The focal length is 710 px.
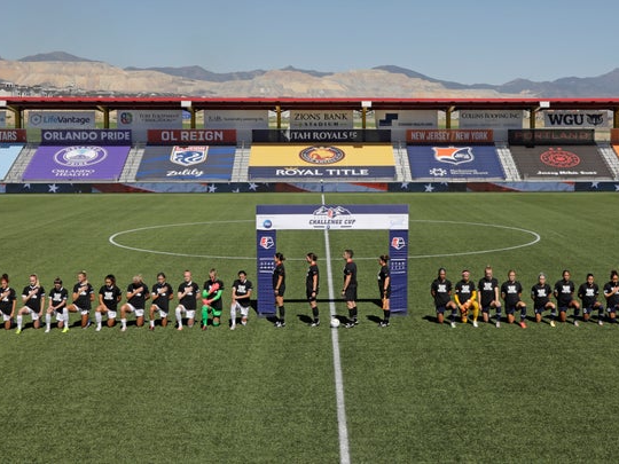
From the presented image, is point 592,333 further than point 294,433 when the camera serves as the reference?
Yes

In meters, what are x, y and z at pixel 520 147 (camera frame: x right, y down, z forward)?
(20.75, -8.33, 69.18)

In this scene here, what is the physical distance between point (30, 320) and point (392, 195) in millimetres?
41001

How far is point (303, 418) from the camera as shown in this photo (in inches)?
462

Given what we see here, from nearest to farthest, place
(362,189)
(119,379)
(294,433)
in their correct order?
(294,433) < (119,379) < (362,189)

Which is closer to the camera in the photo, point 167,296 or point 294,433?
point 294,433

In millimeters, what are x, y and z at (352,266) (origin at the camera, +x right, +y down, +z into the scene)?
(1048, 837, 17375)

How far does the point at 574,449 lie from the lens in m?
10.4

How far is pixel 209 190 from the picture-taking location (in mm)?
61129

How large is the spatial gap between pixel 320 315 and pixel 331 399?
621 centimetres

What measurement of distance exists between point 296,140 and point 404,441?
60.9m

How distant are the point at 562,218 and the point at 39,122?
51.4 metres

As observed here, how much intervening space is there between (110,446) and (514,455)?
5.96 m

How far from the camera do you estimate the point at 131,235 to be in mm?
33831

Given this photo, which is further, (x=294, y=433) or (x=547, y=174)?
(x=547, y=174)

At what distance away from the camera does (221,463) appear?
10.2 m

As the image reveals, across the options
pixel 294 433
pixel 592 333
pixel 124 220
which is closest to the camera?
pixel 294 433

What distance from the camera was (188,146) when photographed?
6997 cm

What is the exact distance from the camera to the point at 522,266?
25118mm

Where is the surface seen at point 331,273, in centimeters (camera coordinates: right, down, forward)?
(77, 141, 2437)

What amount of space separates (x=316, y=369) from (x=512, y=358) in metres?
4.17

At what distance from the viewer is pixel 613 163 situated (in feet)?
216

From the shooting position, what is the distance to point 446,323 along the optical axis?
17.8 meters
